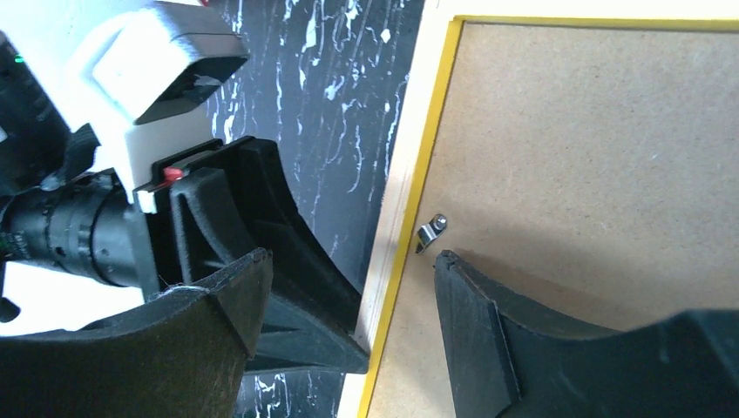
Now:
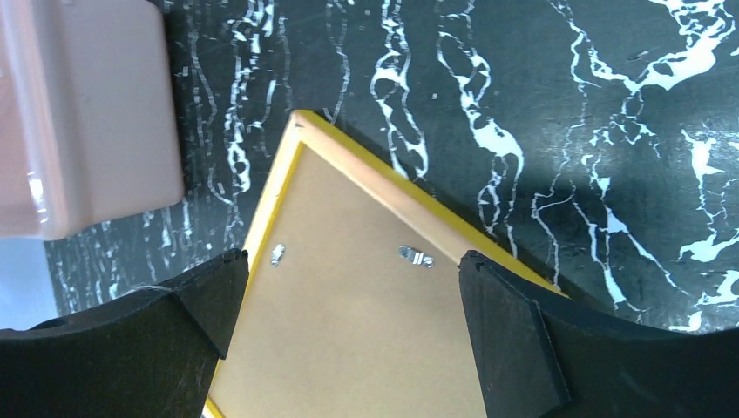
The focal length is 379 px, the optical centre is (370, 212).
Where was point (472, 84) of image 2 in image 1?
out of view
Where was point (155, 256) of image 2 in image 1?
[289, 69]
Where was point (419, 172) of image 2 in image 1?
out of view
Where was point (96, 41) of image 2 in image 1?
out of view
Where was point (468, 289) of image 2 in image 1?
on the gripper
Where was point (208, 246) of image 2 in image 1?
[385, 34]
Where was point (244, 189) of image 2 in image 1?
out of view
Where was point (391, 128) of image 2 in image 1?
out of view
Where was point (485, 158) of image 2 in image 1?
out of view
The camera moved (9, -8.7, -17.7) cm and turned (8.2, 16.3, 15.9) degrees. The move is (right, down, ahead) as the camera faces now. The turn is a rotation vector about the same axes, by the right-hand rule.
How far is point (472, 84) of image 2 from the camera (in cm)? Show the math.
In image 1: out of view, so can't triangulate
Estimated depth ≈ 20.4 cm
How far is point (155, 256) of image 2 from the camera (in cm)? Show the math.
In image 1: (289, 69)
Lens distortion: small
Corrected for the turn = (289, 69) rotated by (-8.2, -16.3, -15.9) degrees = (139, 159)
Disparity in y = 159 − 256 = -97 px
Pixels from centre = 159 − 212 = -53 px
Depth = (focal length × move down − pixels from centre × move ahead) ÷ disparity = (379 × (-8.7) − (-53) × (-17.7)) ÷ (-97) = (-3297.3 − 938.1) ÷ (-97) = -4235.4 ÷ (-97) = 43.7 cm
